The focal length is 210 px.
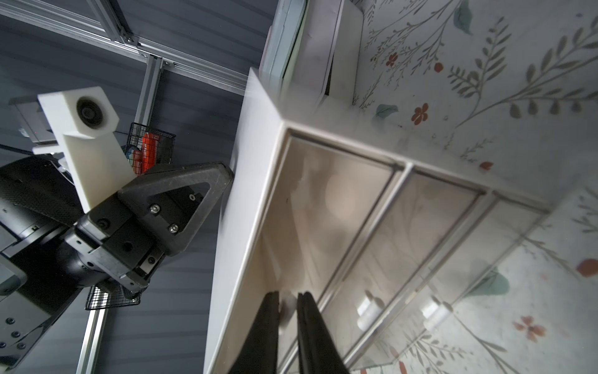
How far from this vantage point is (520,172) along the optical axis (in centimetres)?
11.8

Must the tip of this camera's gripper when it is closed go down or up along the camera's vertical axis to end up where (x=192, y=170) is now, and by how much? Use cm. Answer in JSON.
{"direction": "up", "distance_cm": 6.0}

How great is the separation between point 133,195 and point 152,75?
0.601 m

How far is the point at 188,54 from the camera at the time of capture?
61.9 cm

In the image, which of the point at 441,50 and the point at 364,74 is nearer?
the point at 441,50

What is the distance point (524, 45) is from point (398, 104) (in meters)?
0.089

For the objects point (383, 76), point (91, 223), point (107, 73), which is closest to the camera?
point (91, 223)

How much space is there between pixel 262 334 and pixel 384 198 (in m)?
0.060

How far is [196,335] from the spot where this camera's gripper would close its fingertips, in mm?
708

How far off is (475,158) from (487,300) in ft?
0.269

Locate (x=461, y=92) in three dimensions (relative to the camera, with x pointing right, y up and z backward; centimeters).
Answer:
(12.8, 6.3, -15.5)

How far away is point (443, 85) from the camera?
170 millimetres

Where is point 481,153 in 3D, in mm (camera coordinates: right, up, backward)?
(126, 18, -138)

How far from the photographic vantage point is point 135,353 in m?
0.575

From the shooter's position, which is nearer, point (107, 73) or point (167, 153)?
point (167, 153)

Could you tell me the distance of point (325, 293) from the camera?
0.318 feet

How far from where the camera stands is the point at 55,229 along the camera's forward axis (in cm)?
18.0

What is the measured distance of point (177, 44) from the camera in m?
0.587

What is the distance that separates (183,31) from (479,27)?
62.4 centimetres

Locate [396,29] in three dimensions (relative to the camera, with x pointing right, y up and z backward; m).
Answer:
(0.118, 0.158, -0.230)

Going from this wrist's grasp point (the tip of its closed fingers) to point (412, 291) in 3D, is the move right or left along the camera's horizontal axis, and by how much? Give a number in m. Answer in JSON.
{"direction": "right", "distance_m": 0.066}

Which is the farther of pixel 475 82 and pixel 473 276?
pixel 475 82

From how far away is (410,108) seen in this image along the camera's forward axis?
0.642 ft

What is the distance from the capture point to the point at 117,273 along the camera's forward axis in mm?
154

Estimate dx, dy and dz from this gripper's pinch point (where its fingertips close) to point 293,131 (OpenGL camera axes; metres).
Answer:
(0.000, 0.064, 0.037)

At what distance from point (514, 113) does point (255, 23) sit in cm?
51.3

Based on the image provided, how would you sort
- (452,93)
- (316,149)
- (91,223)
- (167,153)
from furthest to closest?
(167,153) > (452,93) > (91,223) > (316,149)
